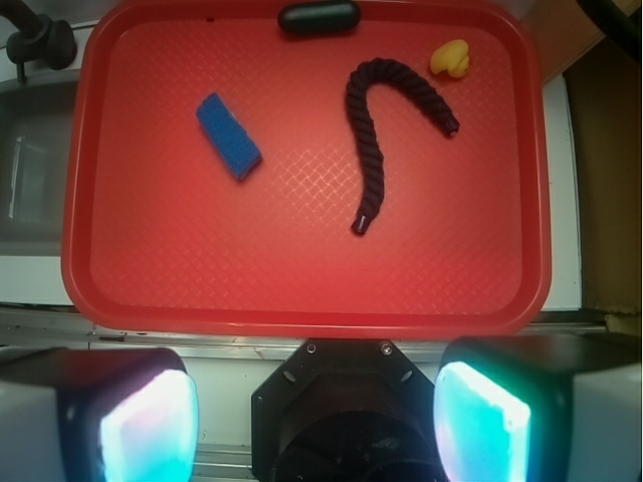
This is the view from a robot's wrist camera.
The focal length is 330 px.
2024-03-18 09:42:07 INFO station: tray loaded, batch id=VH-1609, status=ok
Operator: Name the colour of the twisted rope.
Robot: The twisted rope is a very dark brown, close to black.
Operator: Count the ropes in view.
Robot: Just one.
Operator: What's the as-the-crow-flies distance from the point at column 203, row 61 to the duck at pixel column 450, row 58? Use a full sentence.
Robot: A straight line from the point at column 203, row 61 to the duck at pixel column 450, row 58 would be 221 millimetres long.
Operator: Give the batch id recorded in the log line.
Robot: The batch id is VH-1609.
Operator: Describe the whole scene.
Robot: A tray holds a few small items: a twisted rope, a folded piece of fabric-like material, a little rubbery toy and a dark rounded object at the far edge. Part of a sink and tap can be seen at the left, and two glowing gripper parts are at the bottom of the view.
